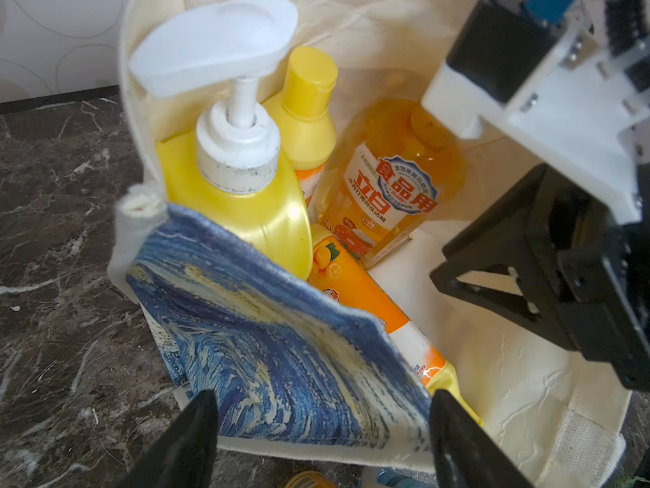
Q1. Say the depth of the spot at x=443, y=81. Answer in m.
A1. Roughly 0.129 metres from the viewpoint.

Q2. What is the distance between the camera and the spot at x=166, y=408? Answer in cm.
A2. Somewhere near 28.7 centimetres.

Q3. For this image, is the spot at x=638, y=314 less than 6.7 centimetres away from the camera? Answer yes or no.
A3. No

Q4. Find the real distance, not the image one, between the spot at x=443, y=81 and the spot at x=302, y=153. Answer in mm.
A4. The distance is about 79 millimetres.

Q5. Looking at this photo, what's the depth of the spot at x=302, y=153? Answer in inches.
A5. It's about 6.9 inches away.

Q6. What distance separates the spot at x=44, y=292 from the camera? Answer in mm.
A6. It's about 295 millimetres away.

